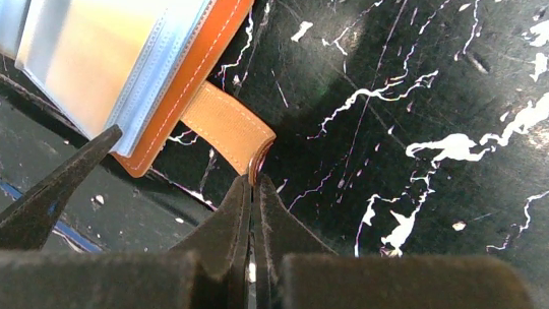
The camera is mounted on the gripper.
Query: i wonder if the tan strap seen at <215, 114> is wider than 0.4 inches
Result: yes
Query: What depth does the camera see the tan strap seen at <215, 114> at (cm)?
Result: 15.6 centimetres
